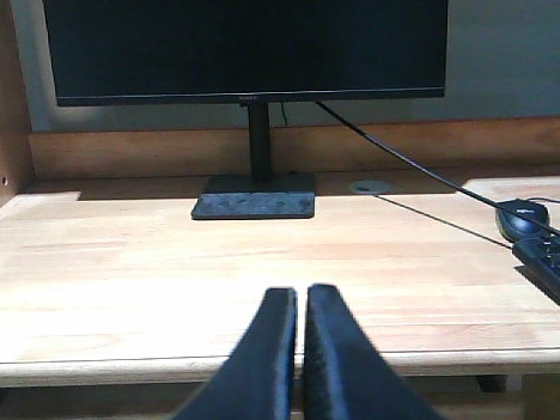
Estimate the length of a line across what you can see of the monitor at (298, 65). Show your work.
Actual size: about 53.9 cm
Edges: (52, 65), (445, 65)
Apparent size = 445 - 52 = 393 px
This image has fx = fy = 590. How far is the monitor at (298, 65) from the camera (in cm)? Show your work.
Depth = focal length * actual size / apparent size = 590 * 53.9 / 393 = 80.9 cm
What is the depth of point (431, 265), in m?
0.678
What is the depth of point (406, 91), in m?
0.836
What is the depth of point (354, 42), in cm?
81.7
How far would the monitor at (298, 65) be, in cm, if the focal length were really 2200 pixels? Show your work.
Depth = focal length * actual size / apparent size = 2200 * 53.9 / 393 = 301.7 cm
